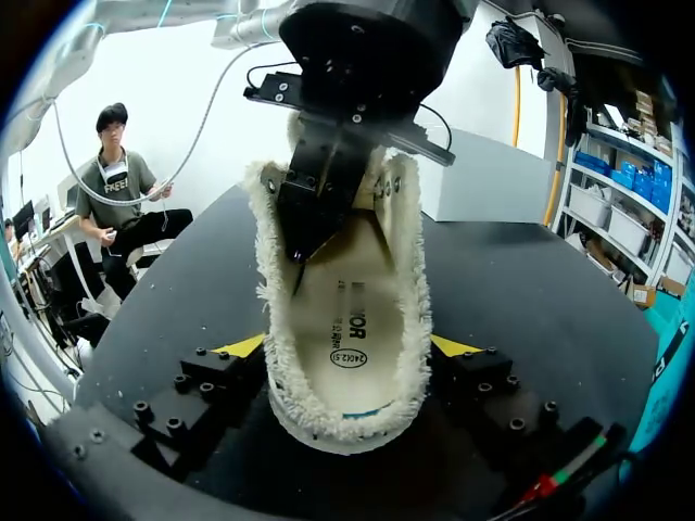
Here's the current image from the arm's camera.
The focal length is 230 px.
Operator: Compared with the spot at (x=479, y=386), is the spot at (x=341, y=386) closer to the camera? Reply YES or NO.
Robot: NO.
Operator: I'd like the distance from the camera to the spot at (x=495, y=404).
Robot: 2.0 in.
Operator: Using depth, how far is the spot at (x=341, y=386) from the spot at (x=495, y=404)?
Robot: 2.5 in.
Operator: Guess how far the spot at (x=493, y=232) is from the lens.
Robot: 11.9 in.
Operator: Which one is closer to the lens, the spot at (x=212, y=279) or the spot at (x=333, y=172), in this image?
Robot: The spot at (x=333, y=172).
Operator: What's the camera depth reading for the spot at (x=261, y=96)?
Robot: 4.2 in.
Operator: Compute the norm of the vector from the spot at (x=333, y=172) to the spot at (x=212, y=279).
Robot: 5.8 in.
